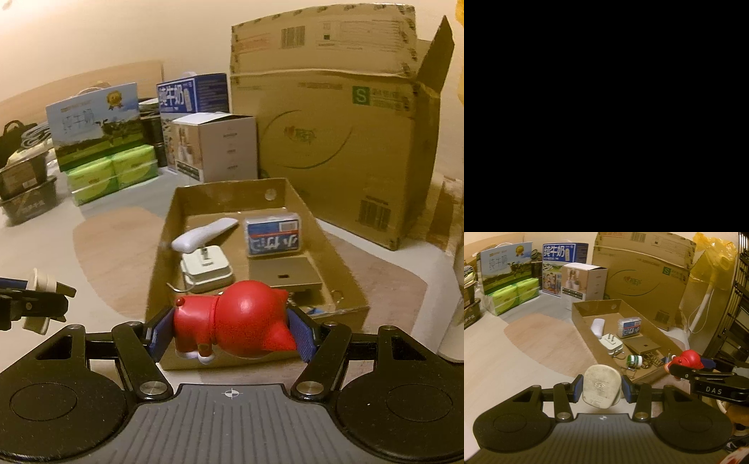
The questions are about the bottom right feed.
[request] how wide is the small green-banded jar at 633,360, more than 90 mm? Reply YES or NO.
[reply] NO
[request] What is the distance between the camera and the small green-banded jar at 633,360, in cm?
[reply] I'd say 32.2 cm.
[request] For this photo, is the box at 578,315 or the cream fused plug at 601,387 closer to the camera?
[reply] The cream fused plug.
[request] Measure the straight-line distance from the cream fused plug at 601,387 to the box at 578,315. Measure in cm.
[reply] Roughly 29.3 cm in a straight line.
